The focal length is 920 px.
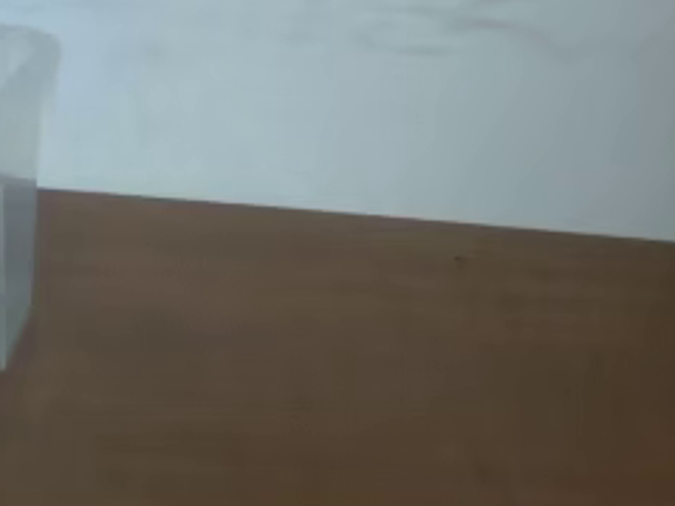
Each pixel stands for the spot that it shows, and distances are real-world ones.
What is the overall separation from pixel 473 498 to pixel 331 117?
303 mm

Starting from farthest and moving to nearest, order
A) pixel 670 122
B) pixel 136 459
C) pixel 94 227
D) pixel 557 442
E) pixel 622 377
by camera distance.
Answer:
pixel 670 122 > pixel 94 227 > pixel 622 377 > pixel 557 442 > pixel 136 459

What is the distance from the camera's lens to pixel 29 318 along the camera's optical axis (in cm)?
46.2

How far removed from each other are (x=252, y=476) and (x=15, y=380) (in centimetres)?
12.5

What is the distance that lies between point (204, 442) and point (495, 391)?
14.9 cm

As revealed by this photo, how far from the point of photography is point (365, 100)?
1.976 ft

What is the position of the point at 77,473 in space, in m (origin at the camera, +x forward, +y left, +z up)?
(0.360, 0.106, -0.089)

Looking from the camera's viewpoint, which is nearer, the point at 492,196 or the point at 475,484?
the point at 475,484

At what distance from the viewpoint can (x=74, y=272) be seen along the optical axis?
0.51 m

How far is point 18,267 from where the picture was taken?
420 mm

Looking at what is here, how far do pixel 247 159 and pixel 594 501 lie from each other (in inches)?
12.99

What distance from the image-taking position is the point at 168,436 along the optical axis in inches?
15.30

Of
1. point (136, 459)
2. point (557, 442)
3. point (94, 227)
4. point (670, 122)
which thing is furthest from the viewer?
point (670, 122)

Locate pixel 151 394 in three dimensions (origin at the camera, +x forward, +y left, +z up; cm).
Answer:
(41.6, 8.7, -6.5)

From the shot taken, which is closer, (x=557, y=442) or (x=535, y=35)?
(x=557, y=442)

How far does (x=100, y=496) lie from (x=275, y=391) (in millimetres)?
107

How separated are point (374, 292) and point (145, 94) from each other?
0.662 feet

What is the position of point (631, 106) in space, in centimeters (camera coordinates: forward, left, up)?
(61.0, -18.7, 9.3)

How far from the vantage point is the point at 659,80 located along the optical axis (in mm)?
604

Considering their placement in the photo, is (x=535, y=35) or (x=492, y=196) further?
(x=492, y=196)

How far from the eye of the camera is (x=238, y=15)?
0.58m

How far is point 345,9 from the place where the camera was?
57.8 centimetres

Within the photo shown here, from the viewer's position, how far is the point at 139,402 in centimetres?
40.8
